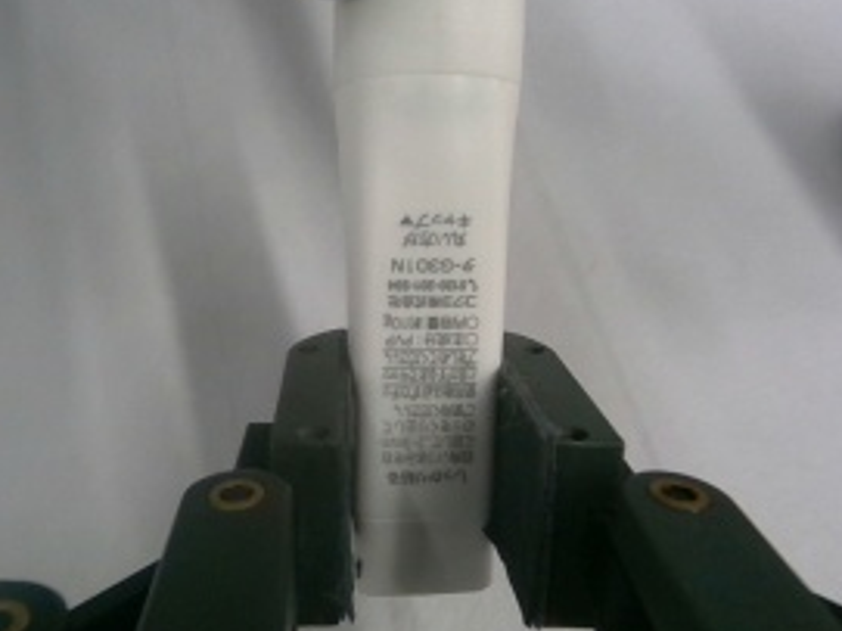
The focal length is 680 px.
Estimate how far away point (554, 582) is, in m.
0.08
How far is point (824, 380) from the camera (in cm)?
17.5
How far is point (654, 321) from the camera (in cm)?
17.3
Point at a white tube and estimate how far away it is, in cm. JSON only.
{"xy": [427, 32], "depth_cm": 7.8}
